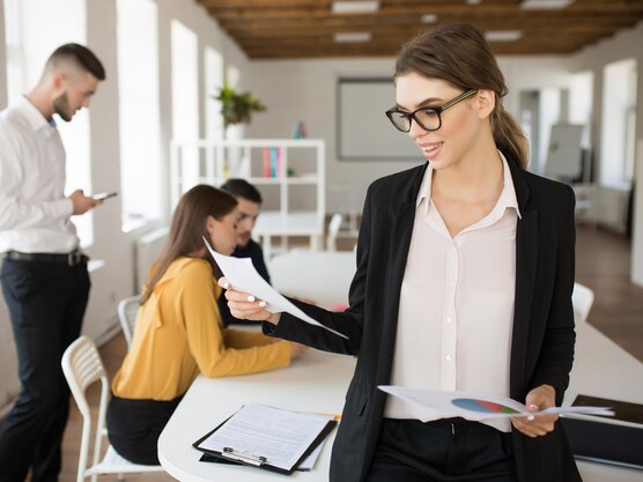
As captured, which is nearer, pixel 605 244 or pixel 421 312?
pixel 421 312

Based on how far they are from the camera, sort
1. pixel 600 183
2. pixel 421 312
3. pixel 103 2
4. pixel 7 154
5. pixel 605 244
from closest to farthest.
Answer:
pixel 421 312 → pixel 7 154 → pixel 103 2 → pixel 605 244 → pixel 600 183

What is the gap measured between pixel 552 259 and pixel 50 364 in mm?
1984

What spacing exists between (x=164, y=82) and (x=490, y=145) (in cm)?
629

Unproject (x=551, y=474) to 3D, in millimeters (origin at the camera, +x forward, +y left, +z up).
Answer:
(1409, -434, -442)

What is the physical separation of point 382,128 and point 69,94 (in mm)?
12203

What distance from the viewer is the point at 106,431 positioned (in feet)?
7.80

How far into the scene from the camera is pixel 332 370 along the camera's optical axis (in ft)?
7.35

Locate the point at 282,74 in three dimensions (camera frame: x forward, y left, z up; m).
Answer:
(14.81, 0.78, 3.34)

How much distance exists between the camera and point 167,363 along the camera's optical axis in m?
2.22

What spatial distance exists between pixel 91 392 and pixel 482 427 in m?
3.26

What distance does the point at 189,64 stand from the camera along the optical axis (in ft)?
29.6

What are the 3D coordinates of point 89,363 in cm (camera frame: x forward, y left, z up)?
(241, 76, -40)

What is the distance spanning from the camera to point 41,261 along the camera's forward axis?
281cm

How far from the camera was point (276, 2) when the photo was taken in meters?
9.09

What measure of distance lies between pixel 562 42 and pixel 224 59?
598 centimetres

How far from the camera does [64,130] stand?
5.15 m

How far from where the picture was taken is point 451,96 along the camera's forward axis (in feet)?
4.49

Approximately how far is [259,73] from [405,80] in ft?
45.5

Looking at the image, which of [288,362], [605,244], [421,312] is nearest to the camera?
[421,312]

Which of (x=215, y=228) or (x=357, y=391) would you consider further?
(x=215, y=228)

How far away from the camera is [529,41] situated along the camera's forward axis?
1286 cm

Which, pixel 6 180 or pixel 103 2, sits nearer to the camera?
pixel 6 180
